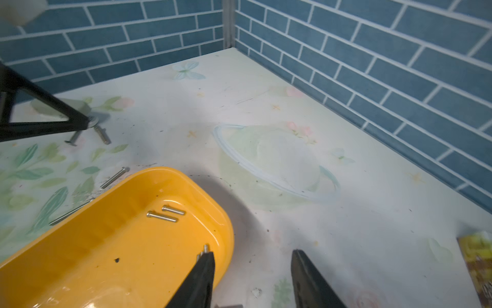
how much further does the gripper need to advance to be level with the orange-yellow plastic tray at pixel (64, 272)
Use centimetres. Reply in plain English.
The fingertips would come level with the orange-yellow plastic tray at pixel (64, 272) after a forward move of 6.1cm.
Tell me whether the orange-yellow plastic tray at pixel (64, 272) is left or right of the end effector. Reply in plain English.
Compared with the jaws, the orange-yellow plastic tray at pixel (64, 272) is off to the left.
